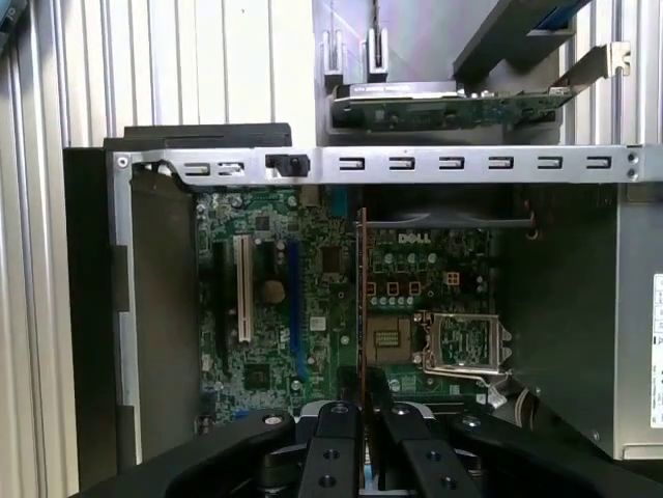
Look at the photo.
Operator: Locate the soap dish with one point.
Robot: This photo doesn't show any soap dish.
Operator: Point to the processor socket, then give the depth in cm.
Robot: <461, 342>, 34.5 cm
